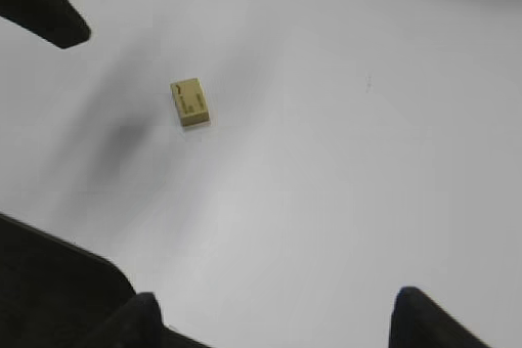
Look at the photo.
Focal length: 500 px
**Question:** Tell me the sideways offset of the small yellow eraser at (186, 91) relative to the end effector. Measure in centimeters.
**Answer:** From here, 6.3 cm to the left.

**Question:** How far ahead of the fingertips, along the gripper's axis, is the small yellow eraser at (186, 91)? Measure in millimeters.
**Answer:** Roughly 276 mm.

